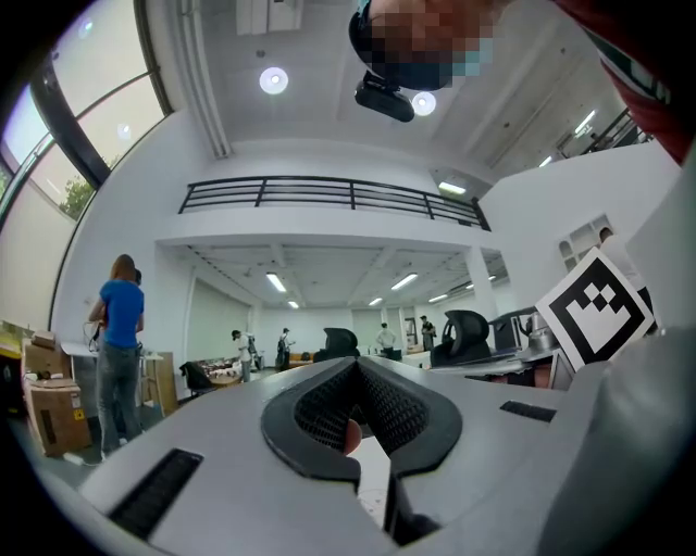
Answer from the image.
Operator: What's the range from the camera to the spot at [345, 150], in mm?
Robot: 3094 mm
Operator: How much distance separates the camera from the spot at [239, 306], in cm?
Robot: 461.4 cm
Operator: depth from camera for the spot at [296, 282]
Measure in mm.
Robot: 4225 mm
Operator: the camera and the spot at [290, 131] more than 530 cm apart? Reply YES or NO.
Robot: NO
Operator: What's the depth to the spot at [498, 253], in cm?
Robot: 274.8 cm
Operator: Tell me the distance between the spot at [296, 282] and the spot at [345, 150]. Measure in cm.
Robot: 344.1 cm
